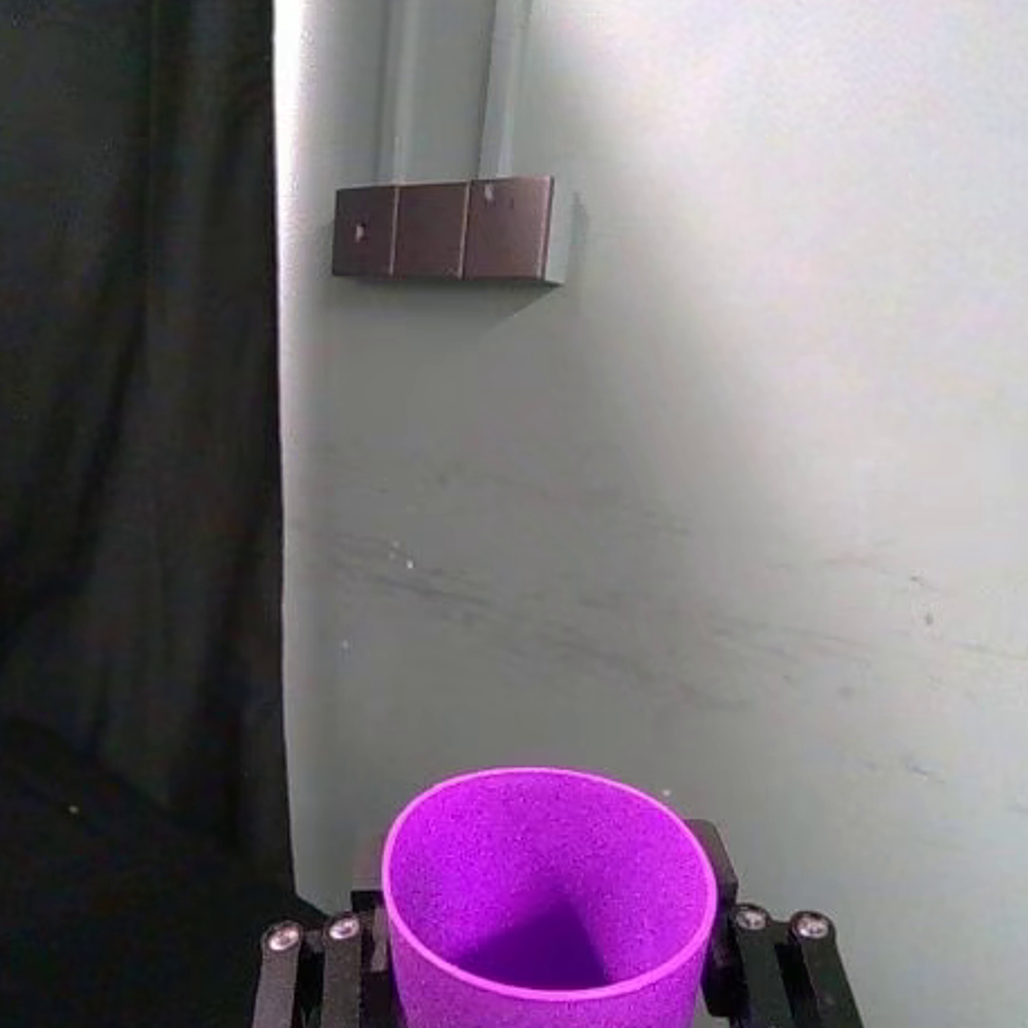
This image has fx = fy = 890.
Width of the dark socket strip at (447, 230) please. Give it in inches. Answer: About 3.6 inches.
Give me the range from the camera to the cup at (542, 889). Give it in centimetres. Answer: Looks like 16.2 centimetres.
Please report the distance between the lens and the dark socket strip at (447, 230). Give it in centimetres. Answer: Roughly 83.5 centimetres.
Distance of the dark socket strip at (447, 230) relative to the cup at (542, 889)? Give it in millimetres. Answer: Close to 761 millimetres.
